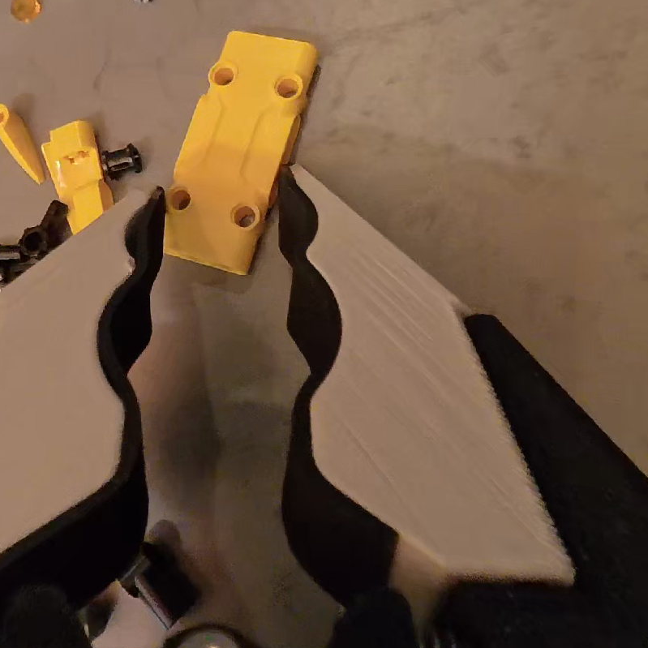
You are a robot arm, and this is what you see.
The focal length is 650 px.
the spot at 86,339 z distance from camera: 0.087 metres.
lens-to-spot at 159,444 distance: 0.146 metres.
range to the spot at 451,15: 0.154 metres.
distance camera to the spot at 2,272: 0.149 metres.
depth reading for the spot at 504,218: 0.146 metres.
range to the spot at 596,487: 0.079 metres.
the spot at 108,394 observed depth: 0.080 metres.
